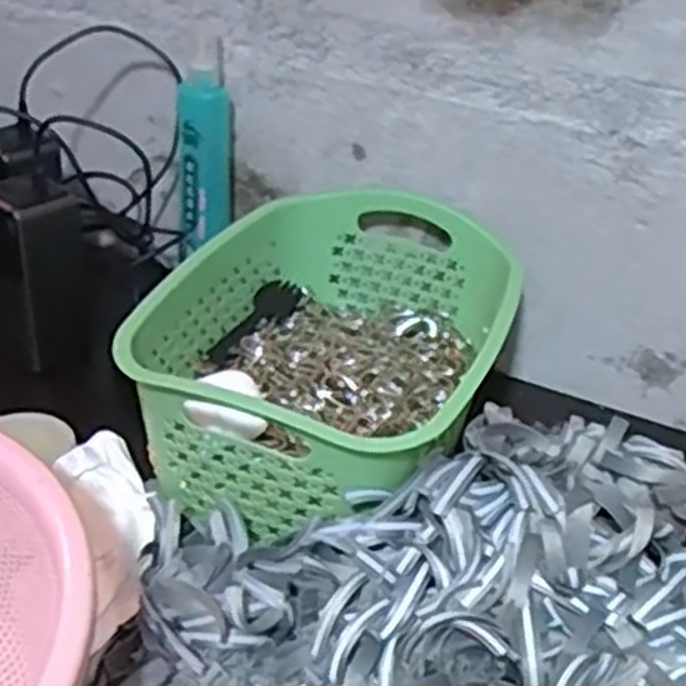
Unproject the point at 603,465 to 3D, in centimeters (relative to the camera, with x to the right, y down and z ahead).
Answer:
(14.8, 7.0, 51.5)

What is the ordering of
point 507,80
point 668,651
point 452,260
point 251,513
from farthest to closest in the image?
point 452,260 → point 507,80 → point 251,513 → point 668,651

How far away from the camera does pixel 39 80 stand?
0.724 m

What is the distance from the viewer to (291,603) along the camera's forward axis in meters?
0.464

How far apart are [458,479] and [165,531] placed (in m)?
0.161

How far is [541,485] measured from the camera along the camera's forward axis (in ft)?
1.496

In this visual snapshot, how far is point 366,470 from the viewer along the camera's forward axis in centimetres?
46.4

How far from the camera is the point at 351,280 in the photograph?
2.261 feet

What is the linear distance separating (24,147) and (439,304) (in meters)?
0.323

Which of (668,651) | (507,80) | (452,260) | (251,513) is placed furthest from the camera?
(452,260)

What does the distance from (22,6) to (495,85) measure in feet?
1.228

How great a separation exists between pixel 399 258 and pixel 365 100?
0.115 metres

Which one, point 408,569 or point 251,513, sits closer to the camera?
point 408,569

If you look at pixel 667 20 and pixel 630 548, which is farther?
pixel 667 20

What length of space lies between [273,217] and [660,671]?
387 mm

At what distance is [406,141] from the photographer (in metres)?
0.639

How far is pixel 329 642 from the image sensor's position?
1.464ft

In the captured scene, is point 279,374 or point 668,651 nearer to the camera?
point 668,651

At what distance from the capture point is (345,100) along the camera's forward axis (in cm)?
64.7

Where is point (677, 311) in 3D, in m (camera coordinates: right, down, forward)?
(0.233, -0.022, 0.629)

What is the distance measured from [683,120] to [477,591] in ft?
1.044

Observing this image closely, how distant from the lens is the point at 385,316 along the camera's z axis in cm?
68.8

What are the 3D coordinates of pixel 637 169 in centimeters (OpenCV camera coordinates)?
(19.1, -11.2, 58.6)
